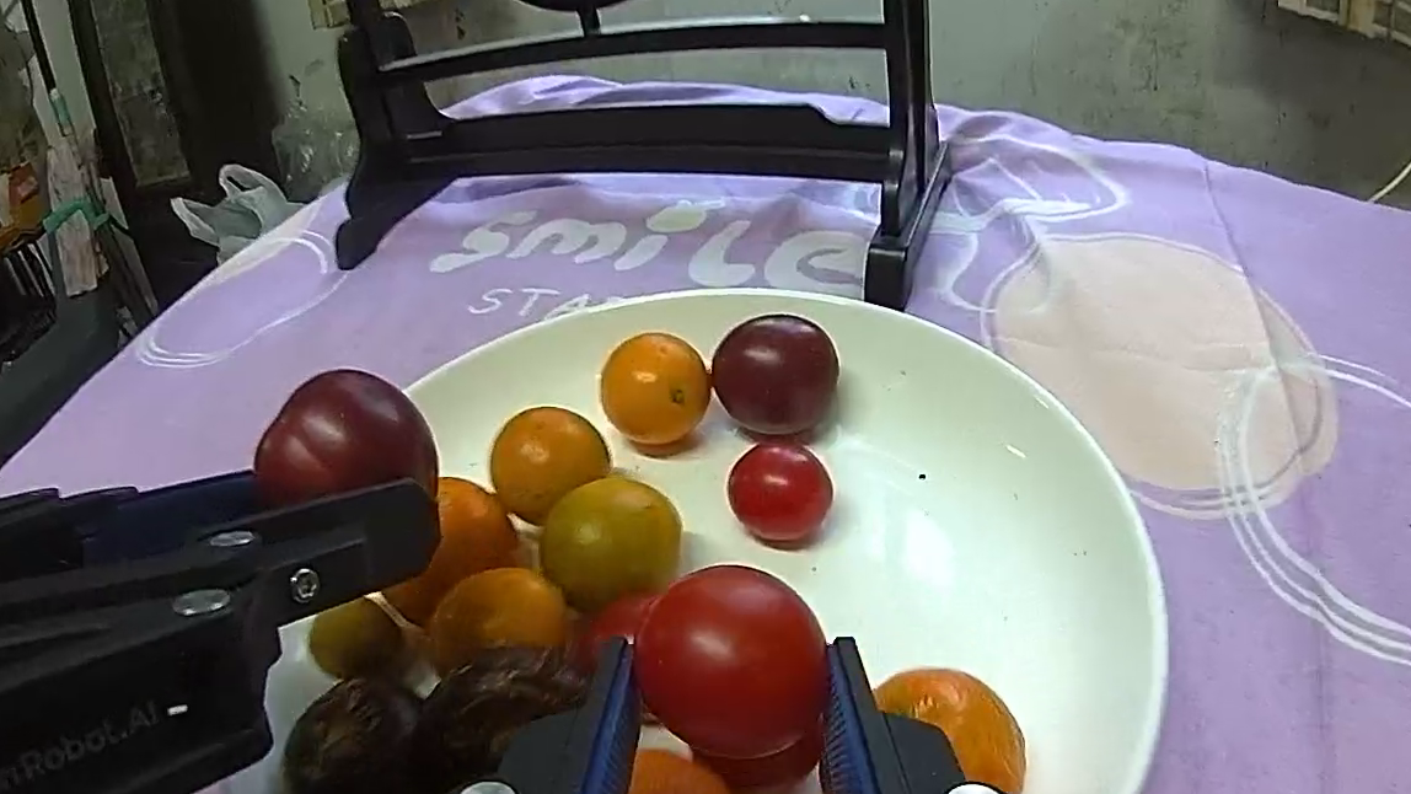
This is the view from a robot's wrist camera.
Query: If the dark purple tomato at 772,371 and the red tomato at 730,671 were slid sideways until both sat on one line of sight from the camera, which would block the view of the other, the red tomato at 730,671 or the dark purple tomato at 772,371? Answer in JSON.
Result: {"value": "the red tomato"}
Query: With y measured upward from the image's bottom edge, is the y of the red tomato at 730,671 less than the y of the dark purple tomato at 772,371? Answer in JSON.
Result: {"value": "yes"}
Query: To move the white plate at 983,543 farther from the frame's centre, would a right or left pan of the camera help? Answer in JSON.
Result: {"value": "left"}
